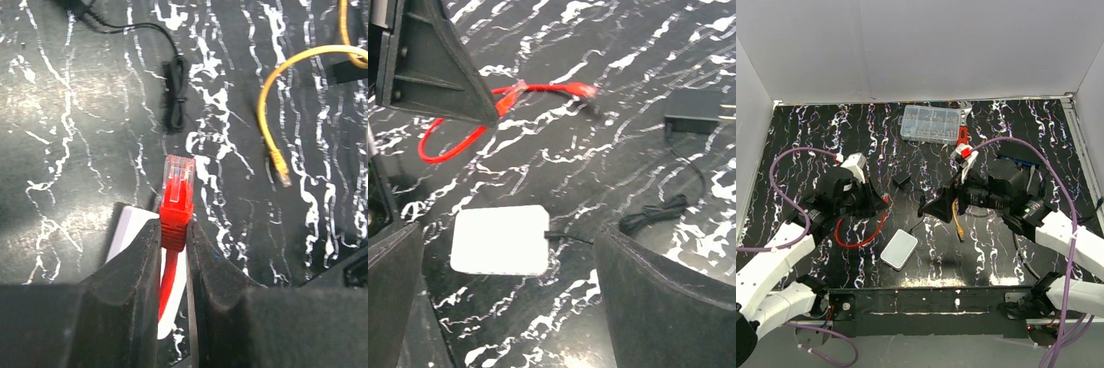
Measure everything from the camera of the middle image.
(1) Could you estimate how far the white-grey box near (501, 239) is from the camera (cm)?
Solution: 34.7 cm.
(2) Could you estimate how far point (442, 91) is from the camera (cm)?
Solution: 23.0 cm.
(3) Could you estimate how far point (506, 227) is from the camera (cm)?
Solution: 35.0 cm.
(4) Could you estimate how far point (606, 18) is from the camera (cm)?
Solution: 45.0 cm.
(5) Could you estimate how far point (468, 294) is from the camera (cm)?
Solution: 35.9 cm.
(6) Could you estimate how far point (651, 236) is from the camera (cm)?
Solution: 33.1 cm.
